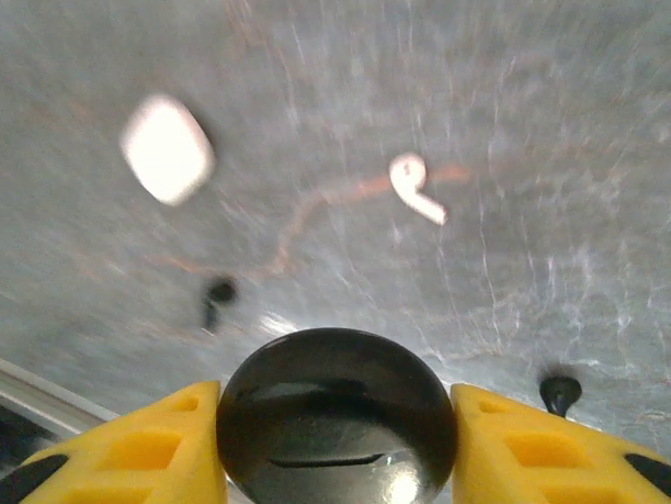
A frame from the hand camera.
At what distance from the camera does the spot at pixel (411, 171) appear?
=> 194 millimetres
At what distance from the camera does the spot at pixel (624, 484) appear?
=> 57 millimetres
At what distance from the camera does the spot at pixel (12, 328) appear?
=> 311 millimetres
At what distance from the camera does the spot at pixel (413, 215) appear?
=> 199 millimetres
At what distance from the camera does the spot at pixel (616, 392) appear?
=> 177 millimetres
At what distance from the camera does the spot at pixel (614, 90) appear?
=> 166 millimetres
